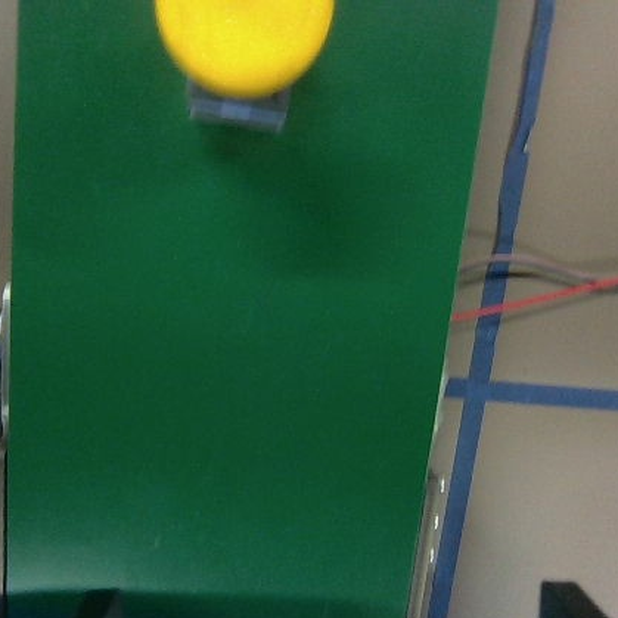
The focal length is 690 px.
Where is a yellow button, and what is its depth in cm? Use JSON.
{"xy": [241, 47], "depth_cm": 16.7}
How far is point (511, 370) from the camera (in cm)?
30.1
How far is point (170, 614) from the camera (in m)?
0.24
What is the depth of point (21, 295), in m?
0.22
